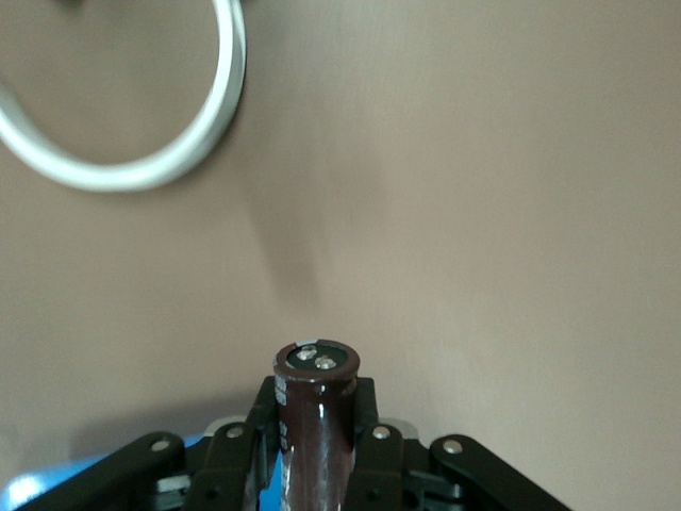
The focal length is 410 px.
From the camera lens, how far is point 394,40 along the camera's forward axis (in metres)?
0.244

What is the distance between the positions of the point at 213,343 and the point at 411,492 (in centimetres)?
20.3

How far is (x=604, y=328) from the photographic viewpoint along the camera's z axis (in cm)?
26.2

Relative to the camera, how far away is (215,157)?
0.261 meters

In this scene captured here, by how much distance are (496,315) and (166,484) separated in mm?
217

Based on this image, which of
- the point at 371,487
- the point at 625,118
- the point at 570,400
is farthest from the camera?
the point at 570,400

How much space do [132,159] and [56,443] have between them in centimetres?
21.6

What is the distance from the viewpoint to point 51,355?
0.289 meters

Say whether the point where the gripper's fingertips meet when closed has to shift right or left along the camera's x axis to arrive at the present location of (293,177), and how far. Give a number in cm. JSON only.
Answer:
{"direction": "left", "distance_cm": 2.2}

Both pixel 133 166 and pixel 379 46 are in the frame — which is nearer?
pixel 379 46

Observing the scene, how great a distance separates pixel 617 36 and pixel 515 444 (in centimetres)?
26.1

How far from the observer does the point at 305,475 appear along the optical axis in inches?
5.27

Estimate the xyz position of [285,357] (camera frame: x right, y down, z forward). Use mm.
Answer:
(-20, 33, 140)

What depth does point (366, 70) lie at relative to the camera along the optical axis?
24.7 cm

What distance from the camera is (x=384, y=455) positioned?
0.107 m

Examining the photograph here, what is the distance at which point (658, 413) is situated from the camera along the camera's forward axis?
0.269 m

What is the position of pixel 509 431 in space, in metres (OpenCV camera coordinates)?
(0.112, 0.116, 0.277)

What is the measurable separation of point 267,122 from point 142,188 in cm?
9.3

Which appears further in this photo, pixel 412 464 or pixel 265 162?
pixel 265 162

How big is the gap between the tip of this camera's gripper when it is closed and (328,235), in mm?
127

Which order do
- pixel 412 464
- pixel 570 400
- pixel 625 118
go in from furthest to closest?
pixel 570 400 → pixel 625 118 → pixel 412 464

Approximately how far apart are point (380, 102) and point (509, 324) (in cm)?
16.2

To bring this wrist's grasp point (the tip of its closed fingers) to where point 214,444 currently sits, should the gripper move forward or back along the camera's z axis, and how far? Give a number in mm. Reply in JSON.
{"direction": "back", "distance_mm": 51}

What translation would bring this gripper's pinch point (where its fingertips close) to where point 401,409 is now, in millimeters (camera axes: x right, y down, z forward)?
(50, 39, 115)

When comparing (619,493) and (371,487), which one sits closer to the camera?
(371,487)

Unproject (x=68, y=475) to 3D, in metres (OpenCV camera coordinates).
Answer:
(-0.180, 0.141, 0.268)

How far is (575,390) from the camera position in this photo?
0.270 m
